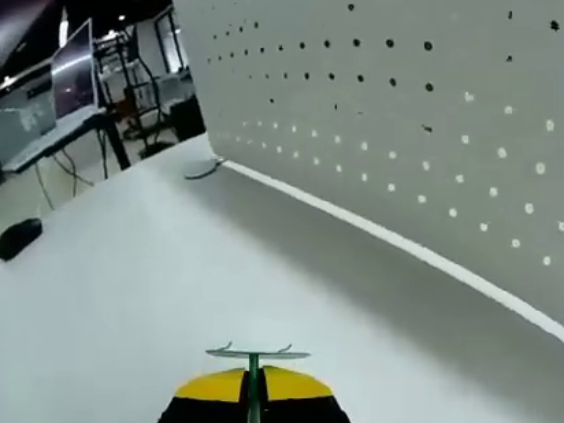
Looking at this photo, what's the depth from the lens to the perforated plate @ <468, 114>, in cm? Roughly 13.5 cm.
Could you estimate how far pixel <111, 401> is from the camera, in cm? Pixel <111, 401> sits about 13.2 cm away.
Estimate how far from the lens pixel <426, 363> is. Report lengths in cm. 13.8 cm from the camera.
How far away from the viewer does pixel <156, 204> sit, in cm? Depth: 34.5 cm.
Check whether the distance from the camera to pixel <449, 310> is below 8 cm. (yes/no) No
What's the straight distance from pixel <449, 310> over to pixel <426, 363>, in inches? Around 1.8 in.
